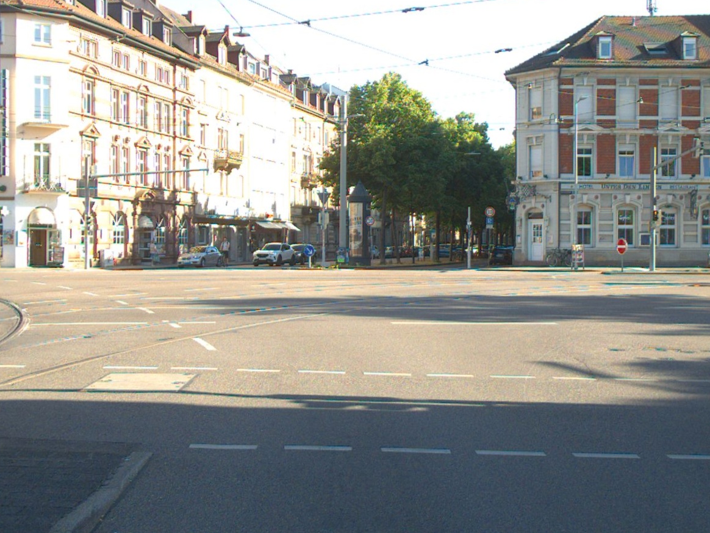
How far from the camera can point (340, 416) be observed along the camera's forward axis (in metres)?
8.20

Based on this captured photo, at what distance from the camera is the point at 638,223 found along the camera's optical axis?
58.0 m

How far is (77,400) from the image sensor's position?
335 inches

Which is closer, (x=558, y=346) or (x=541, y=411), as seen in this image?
(x=541, y=411)

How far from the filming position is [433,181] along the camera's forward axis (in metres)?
69.5

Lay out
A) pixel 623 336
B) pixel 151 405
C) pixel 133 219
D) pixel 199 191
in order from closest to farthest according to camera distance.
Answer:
1. pixel 151 405
2. pixel 623 336
3. pixel 133 219
4. pixel 199 191

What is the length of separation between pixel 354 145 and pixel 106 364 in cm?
5762

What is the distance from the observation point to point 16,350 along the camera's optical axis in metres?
12.5

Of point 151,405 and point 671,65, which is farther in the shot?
point 671,65

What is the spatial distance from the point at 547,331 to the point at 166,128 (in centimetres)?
5973

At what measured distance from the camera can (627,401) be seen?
367 inches

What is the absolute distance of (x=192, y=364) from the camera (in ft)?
36.0

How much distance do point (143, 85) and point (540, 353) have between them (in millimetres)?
59183

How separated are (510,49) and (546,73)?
36866mm

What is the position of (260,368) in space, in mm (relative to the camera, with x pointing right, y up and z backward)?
(-1047, -1071, -10900)

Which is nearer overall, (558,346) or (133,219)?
(558,346)

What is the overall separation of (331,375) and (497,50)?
46.2ft

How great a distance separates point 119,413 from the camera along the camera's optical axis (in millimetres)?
8057

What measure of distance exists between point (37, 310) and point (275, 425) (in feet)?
40.5

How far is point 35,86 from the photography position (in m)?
57.2

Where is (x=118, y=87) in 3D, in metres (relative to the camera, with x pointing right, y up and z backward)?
(-15.65, 11.26, -64.65)

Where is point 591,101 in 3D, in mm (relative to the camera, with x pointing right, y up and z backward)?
(13971, 9258, -57829)

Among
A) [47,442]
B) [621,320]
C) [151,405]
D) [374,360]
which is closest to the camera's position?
[47,442]
